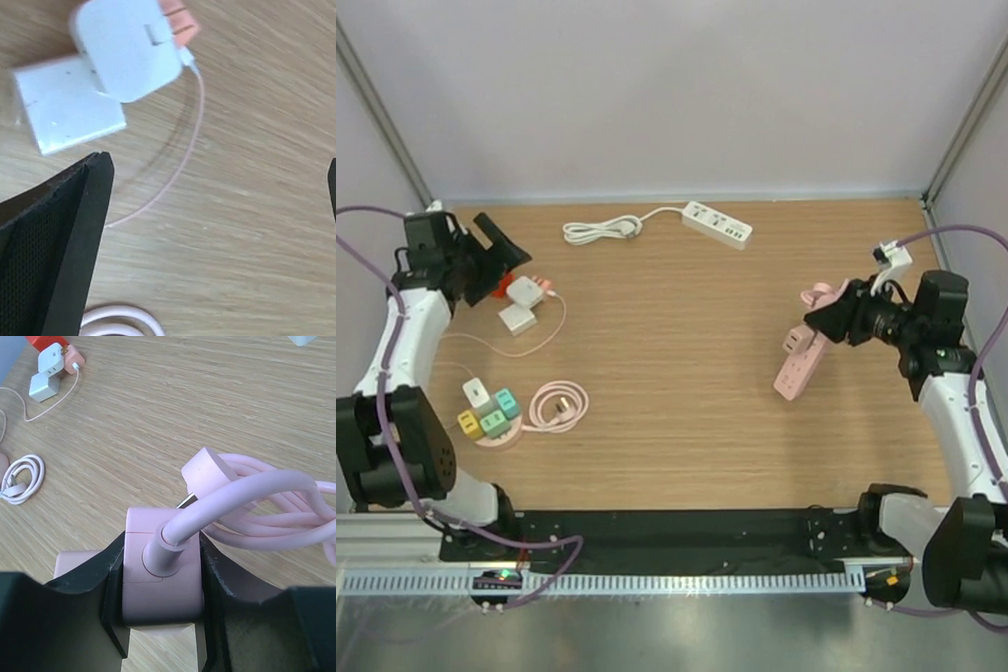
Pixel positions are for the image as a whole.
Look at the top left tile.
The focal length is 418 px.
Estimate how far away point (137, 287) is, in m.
0.326
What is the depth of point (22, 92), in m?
0.236
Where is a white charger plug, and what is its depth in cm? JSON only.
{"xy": [127, 45], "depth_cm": 24.9}
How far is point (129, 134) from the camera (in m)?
0.304
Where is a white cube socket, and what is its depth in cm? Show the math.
Location: (64, 106)
Edges: (54, 61), (82, 143)
Apparent size = √((82 - 54)² + (143 - 61)²) = 87 px
Physical size ≈ 5.3 cm
Depth = focal length × physical size / apparent size = 418 × 5.3 / 87 = 25.5 cm
